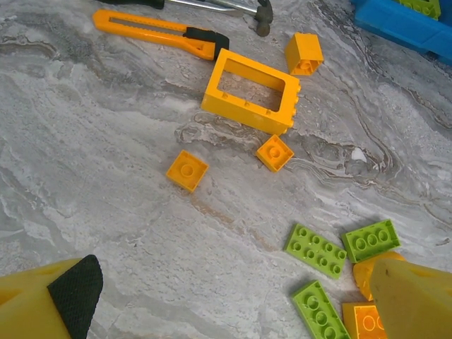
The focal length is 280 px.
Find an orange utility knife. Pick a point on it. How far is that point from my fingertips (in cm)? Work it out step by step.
Where the fingertips would meet: pixel (233, 274), depth ~ 9.3 cm
Orange utility knife: pixel (205, 44), depth ~ 32.3 cm
Forward = object depth - fingertip depth = 32.3 - 9.3 = 23.0 cm
Right of the fingertips ~ -3.0 cm
Down from the fingertips ~ -18.2 cm
Straight-line distance = sqrt(forward**2 + right**2 + down**2) = sqrt(23.0**2 + (-3.0)**2 + (-18.2)**2) = 29.5 cm
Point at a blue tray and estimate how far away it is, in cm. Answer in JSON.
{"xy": [385, 18], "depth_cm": 37.4}
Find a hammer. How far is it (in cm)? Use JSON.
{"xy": [263, 14], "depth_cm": 35.7}
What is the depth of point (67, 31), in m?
0.302
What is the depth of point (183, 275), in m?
0.258
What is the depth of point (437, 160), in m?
0.375
